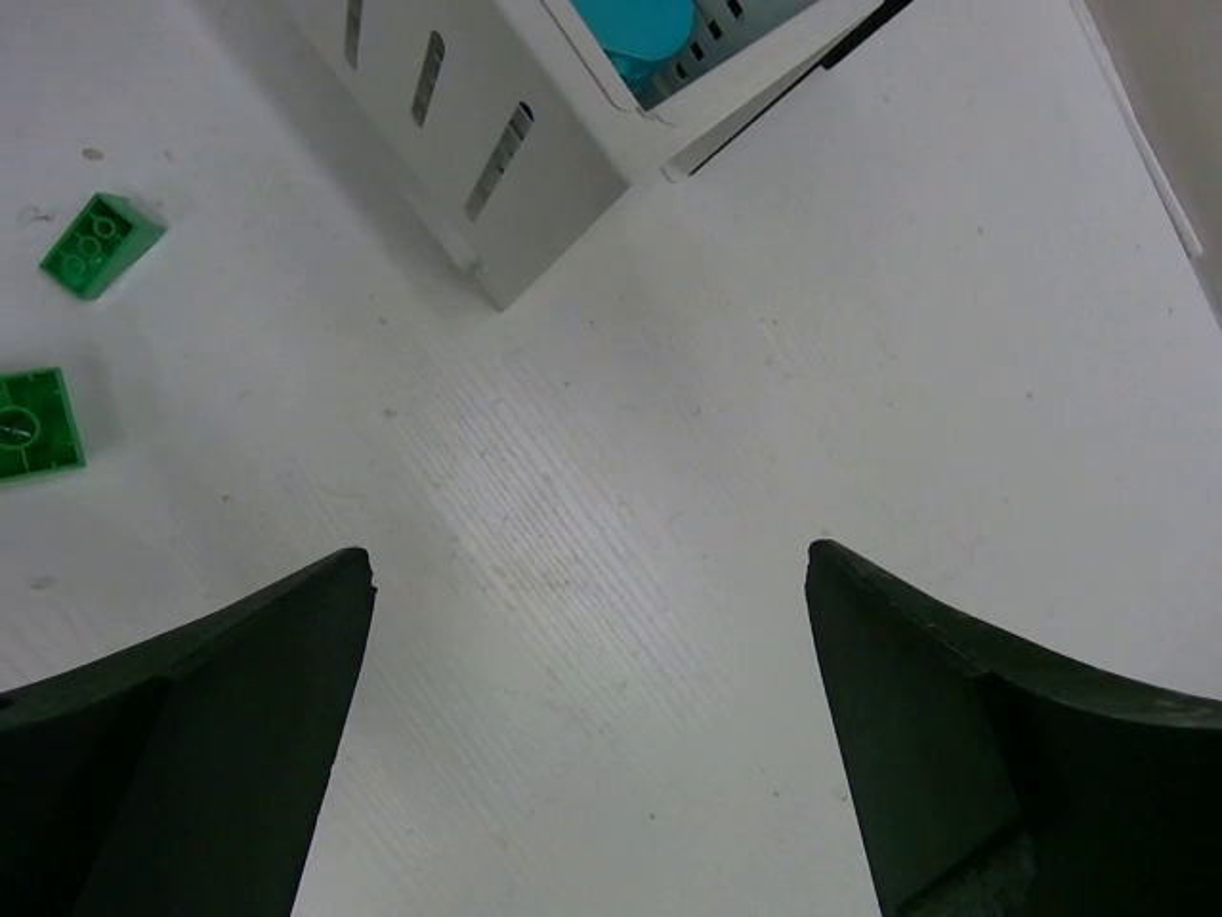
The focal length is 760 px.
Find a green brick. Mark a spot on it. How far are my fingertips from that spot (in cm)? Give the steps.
Where the fingertips would meet: pixel (588, 561), depth ~ 14.9 cm
Green brick: pixel (111, 234), depth ~ 24.1 cm
Forward = object depth - fingertip depth = 24.1 - 14.9 = 9.2 cm
Right of the fingertips ~ -15.7 cm
Down from the fingertips ~ -9.3 cm
Total distance = sqrt(forward**2 + right**2 + down**2) = sqrt(9.2**2 + (-15.7)**2 + (-9.3)**2) = 20.4 cm
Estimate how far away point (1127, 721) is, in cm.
6.0
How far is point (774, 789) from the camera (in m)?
0.338
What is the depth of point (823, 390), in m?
0.358
